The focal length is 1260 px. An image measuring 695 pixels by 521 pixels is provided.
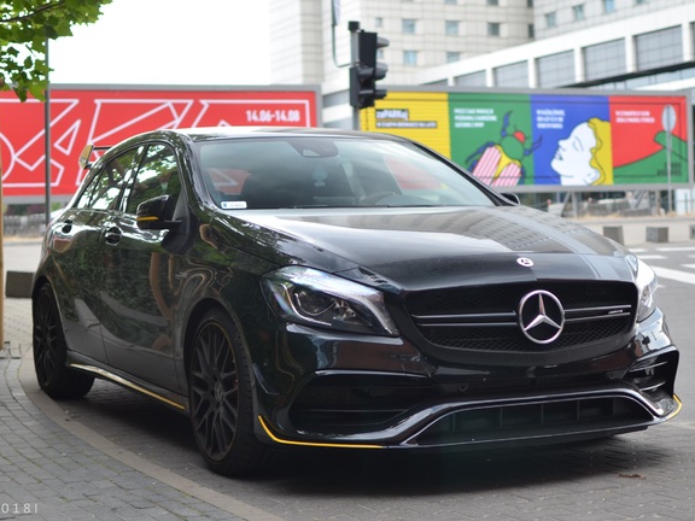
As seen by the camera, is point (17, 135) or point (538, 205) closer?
point (17, 135)

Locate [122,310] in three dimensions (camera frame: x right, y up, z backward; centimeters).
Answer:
(-120, -27, -673)

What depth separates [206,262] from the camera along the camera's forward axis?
18.8 feet

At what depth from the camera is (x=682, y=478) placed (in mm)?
5350

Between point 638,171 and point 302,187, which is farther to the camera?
point 638,171

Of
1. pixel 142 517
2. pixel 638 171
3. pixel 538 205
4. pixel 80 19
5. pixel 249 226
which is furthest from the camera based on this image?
pixel 538 205

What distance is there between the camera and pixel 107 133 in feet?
138

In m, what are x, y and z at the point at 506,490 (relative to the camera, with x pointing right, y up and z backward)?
(0.65, -0.94, -5.17)

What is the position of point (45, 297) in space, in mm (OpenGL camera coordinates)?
(-1988, -242, -8305)

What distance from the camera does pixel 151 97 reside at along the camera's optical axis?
42494 millimetres

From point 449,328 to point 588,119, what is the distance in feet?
155

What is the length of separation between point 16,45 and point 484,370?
681 centimetres

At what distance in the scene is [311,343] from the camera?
4.95 meters

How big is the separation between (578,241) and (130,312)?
7.86 ft

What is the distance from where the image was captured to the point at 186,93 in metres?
42.7

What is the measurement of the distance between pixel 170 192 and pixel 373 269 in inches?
72.1

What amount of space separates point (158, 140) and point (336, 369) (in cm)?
262

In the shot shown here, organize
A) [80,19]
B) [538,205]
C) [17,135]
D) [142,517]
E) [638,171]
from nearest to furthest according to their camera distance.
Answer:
[142,517] → [80,19] → [17,135] → [638,171] → [538,205]

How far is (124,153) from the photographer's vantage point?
7607 millimetres

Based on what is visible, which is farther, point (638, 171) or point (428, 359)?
point (638, 171)

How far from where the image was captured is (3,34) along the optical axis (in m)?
9.81

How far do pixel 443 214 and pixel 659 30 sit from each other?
7181 centimetres

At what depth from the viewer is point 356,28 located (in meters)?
16.0
